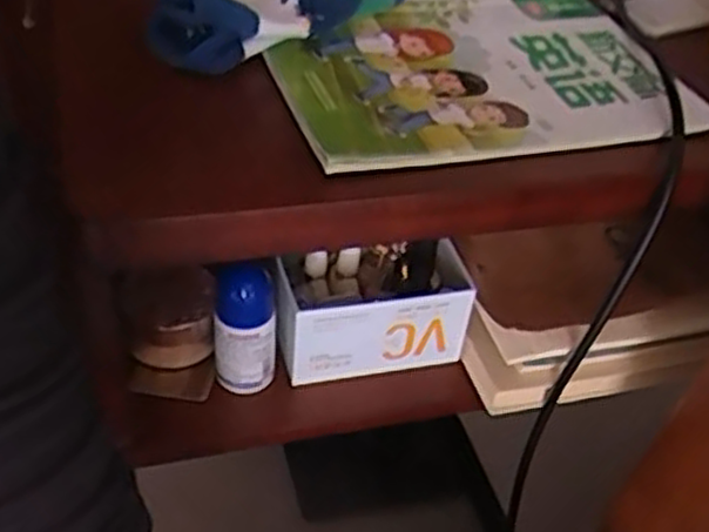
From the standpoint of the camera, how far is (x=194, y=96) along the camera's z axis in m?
0.53

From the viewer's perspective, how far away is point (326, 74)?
544mm

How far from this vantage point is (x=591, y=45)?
61.3cm

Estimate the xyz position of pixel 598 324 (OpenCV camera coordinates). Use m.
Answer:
(0.161, 0.039, 0.571)

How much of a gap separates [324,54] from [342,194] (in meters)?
0.14

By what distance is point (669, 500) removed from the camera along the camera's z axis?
21.06 inches

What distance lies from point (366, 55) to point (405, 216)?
148 mm

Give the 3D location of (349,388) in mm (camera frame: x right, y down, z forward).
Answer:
(-4, 87, 619)

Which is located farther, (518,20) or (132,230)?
(518,20)

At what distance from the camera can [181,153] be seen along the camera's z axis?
0.48m

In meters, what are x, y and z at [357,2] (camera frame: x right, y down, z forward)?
(0.002, -0.172, 0.577)

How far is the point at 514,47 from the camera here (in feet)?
1.96

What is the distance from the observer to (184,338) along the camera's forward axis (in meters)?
0.60

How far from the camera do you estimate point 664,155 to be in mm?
525

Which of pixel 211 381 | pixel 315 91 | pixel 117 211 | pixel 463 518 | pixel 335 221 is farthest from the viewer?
pixel 463 518

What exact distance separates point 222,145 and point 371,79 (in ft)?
0.36

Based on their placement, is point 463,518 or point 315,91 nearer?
point 315,91

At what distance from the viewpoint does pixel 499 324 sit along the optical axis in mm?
574

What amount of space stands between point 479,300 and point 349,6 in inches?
8.43

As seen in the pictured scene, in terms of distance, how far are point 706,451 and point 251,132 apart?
13.10 inches

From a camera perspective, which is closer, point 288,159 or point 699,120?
point 288,159

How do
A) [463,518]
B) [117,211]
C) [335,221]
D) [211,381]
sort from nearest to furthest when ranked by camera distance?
[117,211] < [335,221] < [211,381] < [463,518]

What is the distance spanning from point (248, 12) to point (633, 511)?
1.341 feet
